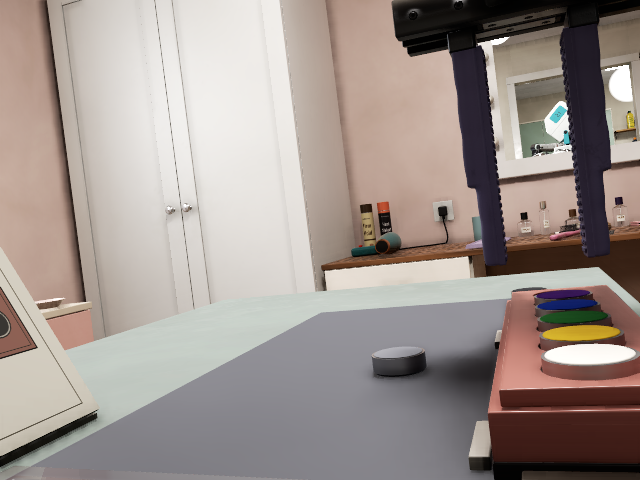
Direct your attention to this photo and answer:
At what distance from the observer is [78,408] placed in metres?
0.314

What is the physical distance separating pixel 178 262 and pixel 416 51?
2.036 m

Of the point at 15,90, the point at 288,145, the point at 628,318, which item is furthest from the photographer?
the point at 15,90

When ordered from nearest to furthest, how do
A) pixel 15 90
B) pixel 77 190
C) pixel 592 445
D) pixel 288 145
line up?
pixel 592 445 → pixel 288 145 → pixel 15 90 → pixel 77 190

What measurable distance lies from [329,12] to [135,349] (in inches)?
94.46

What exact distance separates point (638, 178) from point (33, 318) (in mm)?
2422

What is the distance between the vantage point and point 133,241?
236.5 centimetres

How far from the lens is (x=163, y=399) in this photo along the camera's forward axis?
29.3 centimetres

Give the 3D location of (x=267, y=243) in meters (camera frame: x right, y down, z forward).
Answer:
(-0.191, 0.013, 2.178)

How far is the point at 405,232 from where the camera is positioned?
2604mm

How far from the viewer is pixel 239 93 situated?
7.151 ft

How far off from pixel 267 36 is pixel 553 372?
83.19 inches

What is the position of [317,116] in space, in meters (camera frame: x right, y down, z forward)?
(-0.010, -0.486, 2.357)

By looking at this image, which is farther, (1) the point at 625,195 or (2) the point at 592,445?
(1) the point at 625,195

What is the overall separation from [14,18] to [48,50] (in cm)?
18.0

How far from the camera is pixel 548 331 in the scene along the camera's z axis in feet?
0.678

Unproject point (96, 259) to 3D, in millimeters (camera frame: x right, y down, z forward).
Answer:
(-907, 79, 2428)

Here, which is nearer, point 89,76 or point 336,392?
point 336,392

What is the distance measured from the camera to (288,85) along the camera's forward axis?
210.8 cm

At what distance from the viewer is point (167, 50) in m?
2.257

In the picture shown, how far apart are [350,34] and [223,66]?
0.709 meters

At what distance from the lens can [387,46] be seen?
258.3 cm
